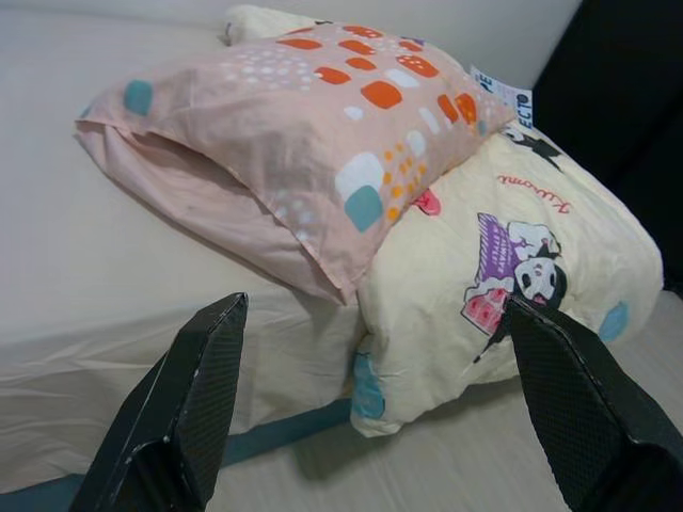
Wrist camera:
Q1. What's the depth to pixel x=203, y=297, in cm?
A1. 43.7 centimetres

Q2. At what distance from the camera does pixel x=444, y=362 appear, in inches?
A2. 22.9 inches

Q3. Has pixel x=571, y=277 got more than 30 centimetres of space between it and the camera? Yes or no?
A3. yes

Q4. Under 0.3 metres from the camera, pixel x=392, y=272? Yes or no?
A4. no

